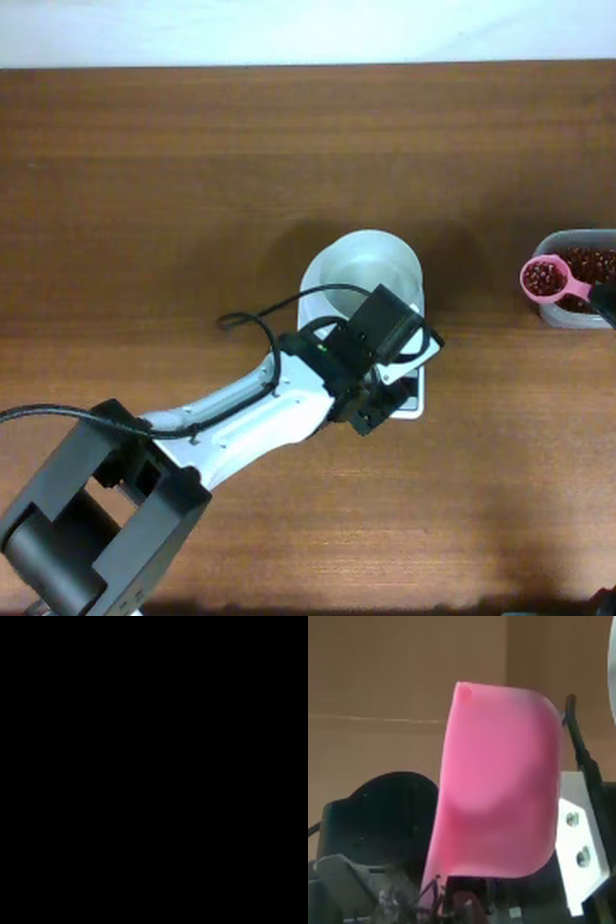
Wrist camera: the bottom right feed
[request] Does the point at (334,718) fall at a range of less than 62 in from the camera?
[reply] yes
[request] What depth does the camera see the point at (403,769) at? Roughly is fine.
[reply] 44 in
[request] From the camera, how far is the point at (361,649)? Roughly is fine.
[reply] 43 in
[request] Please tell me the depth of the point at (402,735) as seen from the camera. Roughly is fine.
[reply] 44 in
